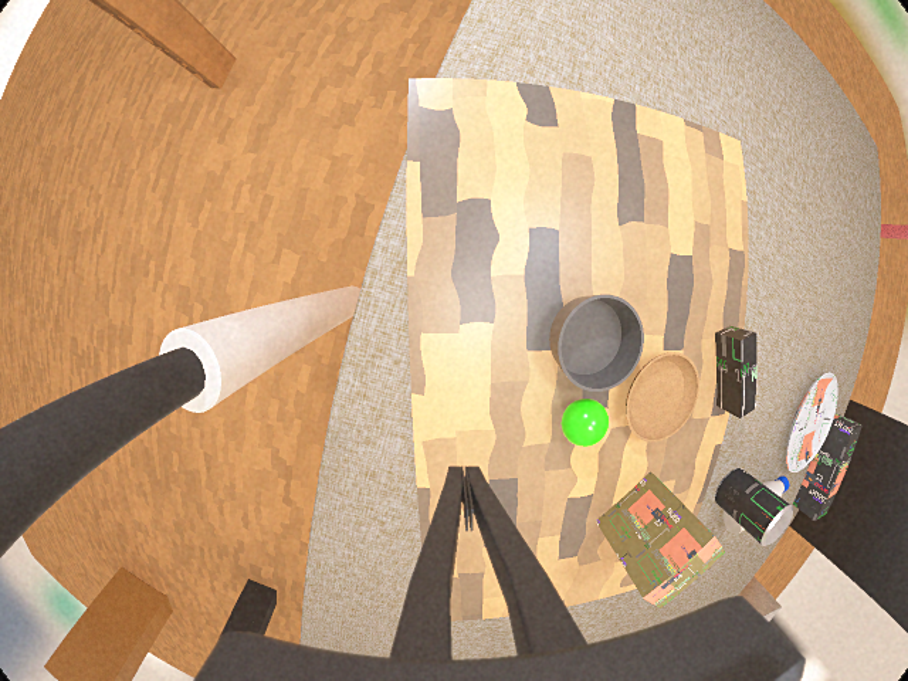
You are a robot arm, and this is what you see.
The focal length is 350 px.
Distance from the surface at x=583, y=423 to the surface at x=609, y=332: 9 centimetres
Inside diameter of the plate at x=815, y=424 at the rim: 18 centimetres
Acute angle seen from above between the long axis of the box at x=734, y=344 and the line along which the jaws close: 73°
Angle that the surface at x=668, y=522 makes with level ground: 90°
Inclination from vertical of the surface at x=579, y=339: 90°
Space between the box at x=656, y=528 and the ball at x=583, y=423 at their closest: 12 centimetres
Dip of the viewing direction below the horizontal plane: 78°
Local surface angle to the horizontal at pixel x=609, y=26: 0°
